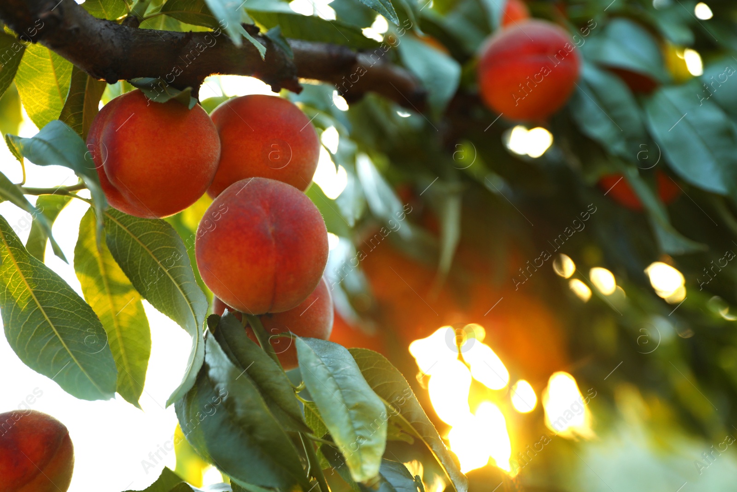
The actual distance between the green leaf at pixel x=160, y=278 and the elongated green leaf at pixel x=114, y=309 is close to 64 mm.
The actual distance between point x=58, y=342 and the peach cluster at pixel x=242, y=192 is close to 121 mm.
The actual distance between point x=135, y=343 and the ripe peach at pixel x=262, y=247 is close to 110 mm.
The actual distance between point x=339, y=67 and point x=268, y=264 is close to 197 mm.
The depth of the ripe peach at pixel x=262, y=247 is 418 mm.
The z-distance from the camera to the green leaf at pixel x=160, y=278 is 430 mm.
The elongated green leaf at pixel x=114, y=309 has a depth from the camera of 476 mm.
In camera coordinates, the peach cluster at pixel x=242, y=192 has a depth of 428 mm.
